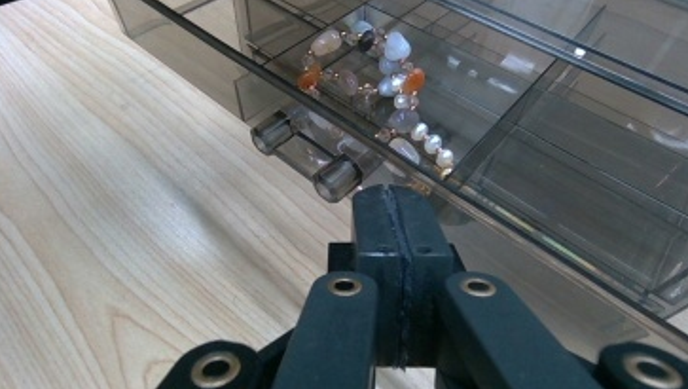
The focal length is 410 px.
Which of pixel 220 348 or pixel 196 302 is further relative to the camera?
pixel 196 302

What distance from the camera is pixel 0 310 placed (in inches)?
6.81

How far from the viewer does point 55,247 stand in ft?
0.63

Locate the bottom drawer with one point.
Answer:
(558, 183)

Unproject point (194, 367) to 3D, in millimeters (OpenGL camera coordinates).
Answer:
(-21, -24, -57)

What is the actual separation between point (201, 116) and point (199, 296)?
0.379 ft

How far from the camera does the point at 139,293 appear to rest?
0.589 feet

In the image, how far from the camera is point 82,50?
0.28 m

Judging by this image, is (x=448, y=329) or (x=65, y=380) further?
(x=65, y=380)

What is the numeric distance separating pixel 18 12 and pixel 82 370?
28.5 centimetres

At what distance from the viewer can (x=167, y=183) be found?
0.710 ft

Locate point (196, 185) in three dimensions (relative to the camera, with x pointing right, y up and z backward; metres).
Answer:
(-0.077, 0.005, -0.216)

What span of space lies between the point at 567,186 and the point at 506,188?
32mm

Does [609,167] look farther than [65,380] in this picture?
Yes

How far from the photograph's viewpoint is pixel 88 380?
6.22 inches

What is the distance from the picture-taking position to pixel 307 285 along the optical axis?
18.5 cm

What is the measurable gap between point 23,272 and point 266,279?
0.11 m

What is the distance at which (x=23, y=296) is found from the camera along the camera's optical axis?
176 mm

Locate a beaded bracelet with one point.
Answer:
[376, 84]
